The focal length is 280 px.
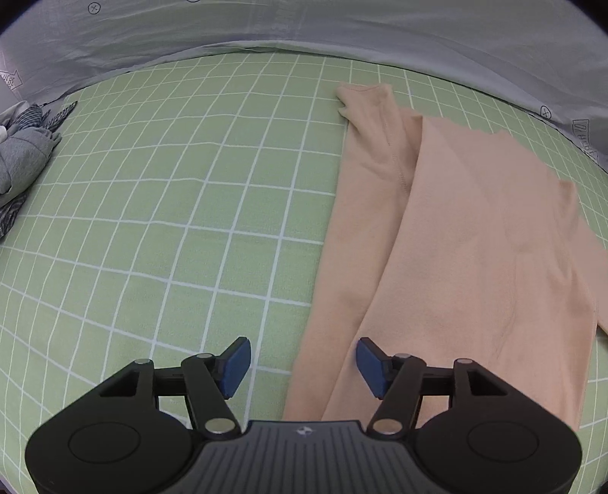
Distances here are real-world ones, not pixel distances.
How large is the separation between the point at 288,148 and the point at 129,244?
0.538 feet

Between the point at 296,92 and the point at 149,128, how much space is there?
0.175 metres

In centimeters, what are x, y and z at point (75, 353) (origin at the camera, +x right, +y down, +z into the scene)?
(-18.4, 6.3, 16.8)

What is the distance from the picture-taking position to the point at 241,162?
0.233 metres

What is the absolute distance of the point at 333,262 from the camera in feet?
0.604

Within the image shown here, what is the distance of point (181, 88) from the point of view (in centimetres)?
28.9

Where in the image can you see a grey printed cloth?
(304, 27)

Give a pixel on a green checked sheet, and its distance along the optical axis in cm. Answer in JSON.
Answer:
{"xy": [159, 212], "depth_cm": 21.5}

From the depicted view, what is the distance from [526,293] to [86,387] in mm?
368

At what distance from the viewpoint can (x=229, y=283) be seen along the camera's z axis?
0.193m

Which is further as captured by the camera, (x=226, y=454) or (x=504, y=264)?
(x=504, y=264)

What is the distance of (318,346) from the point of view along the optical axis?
0.166 m

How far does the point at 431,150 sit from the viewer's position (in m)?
0.198

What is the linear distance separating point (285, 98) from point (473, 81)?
0.301m

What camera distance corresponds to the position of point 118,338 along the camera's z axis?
175mm

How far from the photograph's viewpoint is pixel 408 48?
29.9 cm

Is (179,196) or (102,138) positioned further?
(102,138)

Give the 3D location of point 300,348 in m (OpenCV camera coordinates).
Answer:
(-0.002, 0.044, 0.169)

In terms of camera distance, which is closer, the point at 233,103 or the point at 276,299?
the point at 276,299
